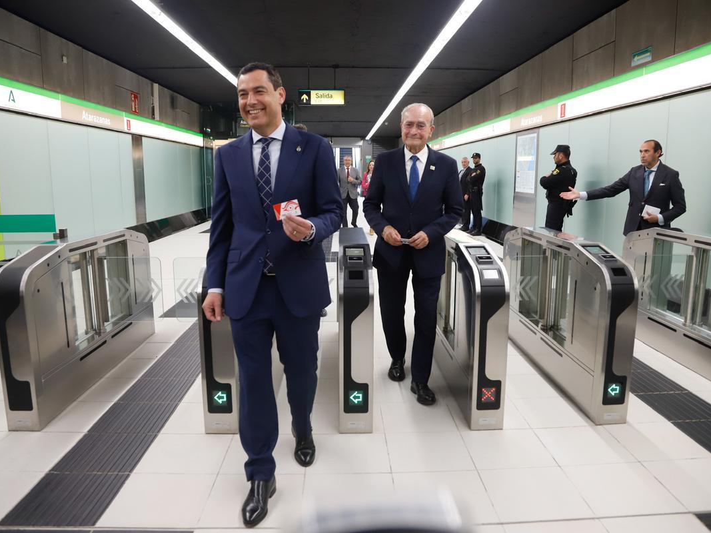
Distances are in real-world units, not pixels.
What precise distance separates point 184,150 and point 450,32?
320 inches

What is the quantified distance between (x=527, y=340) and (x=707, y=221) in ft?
7.93

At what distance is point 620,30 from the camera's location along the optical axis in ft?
19.0

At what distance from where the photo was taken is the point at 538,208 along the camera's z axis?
27.2 ft

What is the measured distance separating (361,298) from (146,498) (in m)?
1.29

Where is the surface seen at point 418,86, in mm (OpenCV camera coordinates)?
(1422, -4064, 11261)

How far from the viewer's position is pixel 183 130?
1244 cm

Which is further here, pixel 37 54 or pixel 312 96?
pixel 312 96

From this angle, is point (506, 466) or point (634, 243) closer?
point (506, 466)

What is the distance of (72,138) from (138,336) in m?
4.86

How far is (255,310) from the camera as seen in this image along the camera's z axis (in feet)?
6.31

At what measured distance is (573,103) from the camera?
6.98 meters

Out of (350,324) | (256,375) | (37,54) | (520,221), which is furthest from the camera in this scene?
(520,221)

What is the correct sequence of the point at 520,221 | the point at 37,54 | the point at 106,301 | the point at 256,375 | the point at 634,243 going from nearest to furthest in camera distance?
1. the point at 256,375
2. the point at 106,301
3. the point at 634,243
4. the point at 37,54
5. the point at 520,221

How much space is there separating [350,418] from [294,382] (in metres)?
0.62

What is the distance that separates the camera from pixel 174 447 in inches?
99.5

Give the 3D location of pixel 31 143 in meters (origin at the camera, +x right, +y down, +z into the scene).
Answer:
(-4.17, -1.58, 6.52)

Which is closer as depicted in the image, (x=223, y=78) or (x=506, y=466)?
(x=506, y=466)

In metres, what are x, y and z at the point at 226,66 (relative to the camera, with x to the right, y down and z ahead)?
(-2.31, -3.59, 9.00)

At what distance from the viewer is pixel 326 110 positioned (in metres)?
16.1

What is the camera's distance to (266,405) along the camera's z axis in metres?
2.02

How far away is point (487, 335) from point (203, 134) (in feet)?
43.5

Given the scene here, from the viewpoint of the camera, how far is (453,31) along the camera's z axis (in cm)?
681
